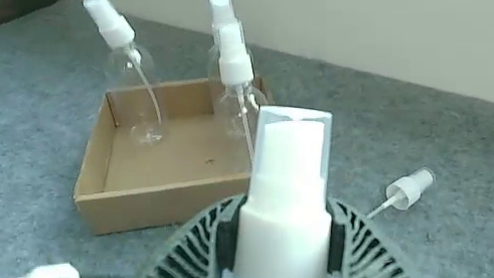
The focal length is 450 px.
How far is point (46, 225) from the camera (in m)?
0.354
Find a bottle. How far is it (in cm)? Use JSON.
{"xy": [130, 71], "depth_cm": 38.6}
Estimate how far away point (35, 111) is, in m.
0.476
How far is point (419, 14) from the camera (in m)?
0.473
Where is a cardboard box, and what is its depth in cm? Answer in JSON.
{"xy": [121, 178], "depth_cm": 39.1}
